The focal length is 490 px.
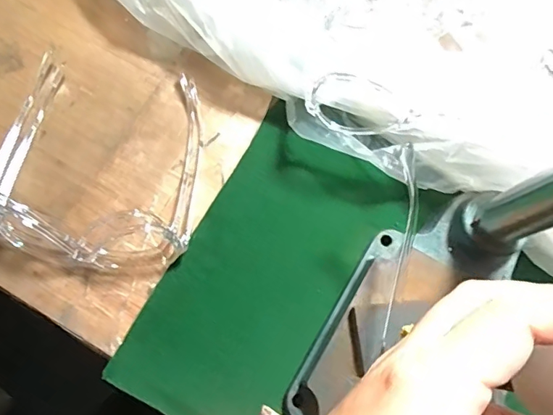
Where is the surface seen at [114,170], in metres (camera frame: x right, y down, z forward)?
(-0.126, -0.029, 0.368)

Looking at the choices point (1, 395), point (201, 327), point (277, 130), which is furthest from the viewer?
point (1, 395)

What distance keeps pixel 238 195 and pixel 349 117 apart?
10.5cm

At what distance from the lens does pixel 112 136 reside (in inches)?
14.74

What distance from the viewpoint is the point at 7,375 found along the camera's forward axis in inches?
33.49

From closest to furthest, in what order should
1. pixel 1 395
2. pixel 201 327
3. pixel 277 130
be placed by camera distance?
pixel 201 327
pixel 277 130
pixel 1 395

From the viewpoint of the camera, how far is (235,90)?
15.38 inches

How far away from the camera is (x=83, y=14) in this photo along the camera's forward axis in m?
0.396

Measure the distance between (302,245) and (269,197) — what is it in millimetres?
43

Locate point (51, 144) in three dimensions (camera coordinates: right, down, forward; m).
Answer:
(-0.173, -0.049, 0.361)

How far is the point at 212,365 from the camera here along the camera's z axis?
0.332m

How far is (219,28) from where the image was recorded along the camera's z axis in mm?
351

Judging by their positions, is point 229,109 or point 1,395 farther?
point 1,395

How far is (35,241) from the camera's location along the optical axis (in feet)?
1.134

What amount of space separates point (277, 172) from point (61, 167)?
16.4 centimetres

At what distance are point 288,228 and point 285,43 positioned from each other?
5.34 inches

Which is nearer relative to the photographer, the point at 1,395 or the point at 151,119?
the point at 151,119

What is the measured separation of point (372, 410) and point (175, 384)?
8.30 inches

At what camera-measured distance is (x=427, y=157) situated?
349 millimetres

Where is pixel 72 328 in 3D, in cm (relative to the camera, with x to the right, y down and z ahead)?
(-14.4, 8.5, 33.4)

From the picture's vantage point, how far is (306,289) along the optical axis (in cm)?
35.3

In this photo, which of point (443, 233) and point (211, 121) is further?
point (211, 121)
